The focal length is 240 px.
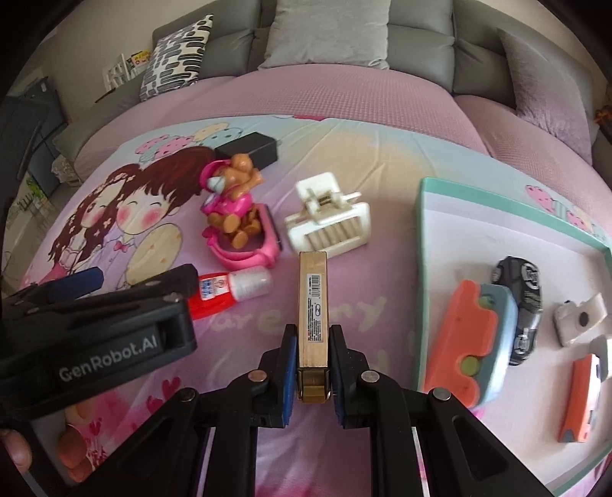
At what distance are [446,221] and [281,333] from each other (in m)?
0.146

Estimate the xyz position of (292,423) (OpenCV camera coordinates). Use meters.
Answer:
(-0.009, 0.081, 0.106)

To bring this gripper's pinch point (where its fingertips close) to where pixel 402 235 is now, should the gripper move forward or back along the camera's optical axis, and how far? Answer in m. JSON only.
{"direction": "forward", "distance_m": 0.031}

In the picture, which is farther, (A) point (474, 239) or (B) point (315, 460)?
(A) point (474, 239)

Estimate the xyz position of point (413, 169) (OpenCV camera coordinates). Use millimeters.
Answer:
(99, -97, 196)

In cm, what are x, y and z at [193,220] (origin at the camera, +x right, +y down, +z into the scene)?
(-10.2, -4.4, 18.5)

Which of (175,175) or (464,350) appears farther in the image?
(175,175)

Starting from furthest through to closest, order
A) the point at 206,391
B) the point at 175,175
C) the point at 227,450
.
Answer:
the point at 175,175
the point at 206,391
the point at 227,450

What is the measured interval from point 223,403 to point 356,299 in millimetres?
98

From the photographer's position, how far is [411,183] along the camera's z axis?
0.186 metres

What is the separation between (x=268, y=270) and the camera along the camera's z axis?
0.155 meters

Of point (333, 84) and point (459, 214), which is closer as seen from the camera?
point (459, 214)

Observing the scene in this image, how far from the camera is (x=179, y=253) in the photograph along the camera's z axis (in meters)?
0.170

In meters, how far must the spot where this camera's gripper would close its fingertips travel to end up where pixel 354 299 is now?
0.034

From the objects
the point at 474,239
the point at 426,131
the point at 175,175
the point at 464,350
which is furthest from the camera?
the point at 426,131

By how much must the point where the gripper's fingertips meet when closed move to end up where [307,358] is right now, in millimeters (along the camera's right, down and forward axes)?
(-2, 3, -29)

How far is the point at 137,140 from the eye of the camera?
332mm

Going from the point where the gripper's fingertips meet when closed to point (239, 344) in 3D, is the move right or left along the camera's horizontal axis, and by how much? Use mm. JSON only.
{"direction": "left", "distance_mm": 43}

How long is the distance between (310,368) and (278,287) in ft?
0.208

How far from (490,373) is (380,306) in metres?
0.076

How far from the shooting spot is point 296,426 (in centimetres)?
10.5

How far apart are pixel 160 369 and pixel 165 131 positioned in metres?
0.419

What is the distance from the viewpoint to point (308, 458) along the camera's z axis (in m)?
0.095

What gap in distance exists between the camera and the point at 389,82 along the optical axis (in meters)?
0.388

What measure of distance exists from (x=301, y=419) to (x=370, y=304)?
78 mm

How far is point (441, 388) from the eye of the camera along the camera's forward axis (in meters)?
0.067

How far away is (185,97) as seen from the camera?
550 mm
